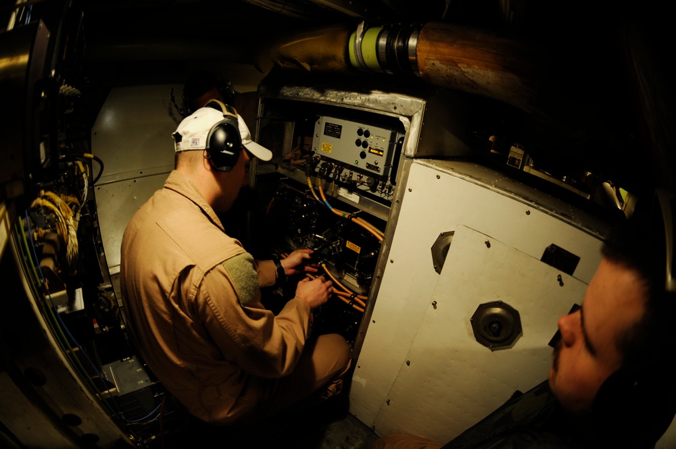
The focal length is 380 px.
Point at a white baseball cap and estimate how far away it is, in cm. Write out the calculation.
Position in the image: (202, 128)
Edges: (178, 126), (272, 152)
Size in pixels = √((272 − 178)² + (152 − 126)²) = 98 px
True size ≈ 28.2 cm
Depth = focal length × true size ÷ size in pixels = 380 × 28.2 ÷ 98 = 109.3 cm
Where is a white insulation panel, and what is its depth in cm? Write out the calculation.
Position in the image: (439, 335)
Edges: (397, 431), (522, 186)
Size in pixels = √((522 − 397)² + (431 − 186)²) = 275 px
True size ≈ 76.6 cm
Depth = focal length × true size ÷ size in pixels = 380 × 76.6 ÷ 275 = 105.8 cm
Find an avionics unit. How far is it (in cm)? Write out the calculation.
Position in the image: (357, 144)
Edges: (314, 132), (393, 154)
Size in pixels = √((393 − 314)² + (154 − 132)²) = 82 px
True size ≈ 27.5 cm
Depth = focal length × true size ÷ size in pixels = 380 × 27.5 ÷ 82 = 127.4 cm
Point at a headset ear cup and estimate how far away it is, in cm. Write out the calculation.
Position in the image: (224, 138)
Edges: (222, 101), (224, 171)
Size in pixels = √((224 − 222)² + (171 − 101)²) = 70 px
True size ≈ 19.8 cm
Depth = focal length × true size ÷ size in pixels = 380 × 19.8 ÷ 70 = 107.5 cm
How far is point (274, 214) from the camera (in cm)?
168.6
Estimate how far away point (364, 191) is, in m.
1.32
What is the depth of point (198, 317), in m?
0.95
